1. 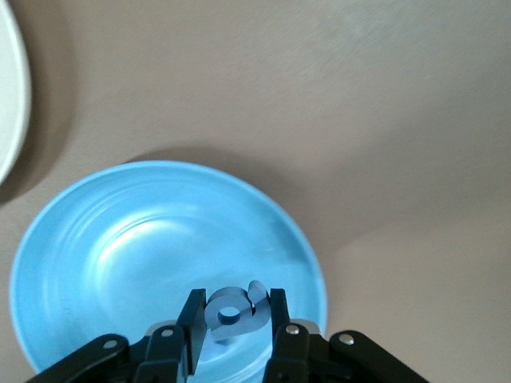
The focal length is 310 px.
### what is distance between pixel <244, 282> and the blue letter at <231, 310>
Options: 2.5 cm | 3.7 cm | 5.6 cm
5.6 cm

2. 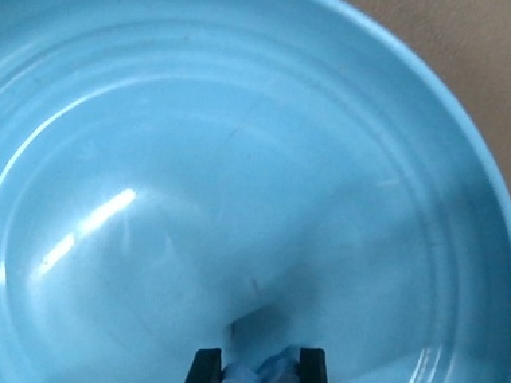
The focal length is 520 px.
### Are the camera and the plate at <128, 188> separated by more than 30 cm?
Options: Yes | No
No

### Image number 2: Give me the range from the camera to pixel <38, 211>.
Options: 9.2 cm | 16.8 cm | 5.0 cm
16.8 cm

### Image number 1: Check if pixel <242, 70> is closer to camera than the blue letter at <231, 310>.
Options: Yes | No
No

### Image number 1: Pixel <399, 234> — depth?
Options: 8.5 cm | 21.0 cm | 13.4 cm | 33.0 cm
21.0 cm

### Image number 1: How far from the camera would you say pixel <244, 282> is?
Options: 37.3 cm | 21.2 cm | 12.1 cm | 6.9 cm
21.2 cm

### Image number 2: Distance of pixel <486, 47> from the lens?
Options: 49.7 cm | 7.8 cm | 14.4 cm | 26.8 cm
14.4 cm

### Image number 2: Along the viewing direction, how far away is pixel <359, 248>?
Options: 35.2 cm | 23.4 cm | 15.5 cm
15.5 cm

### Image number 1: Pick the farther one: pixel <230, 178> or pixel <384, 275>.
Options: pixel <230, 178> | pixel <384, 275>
pixel <384, 275>

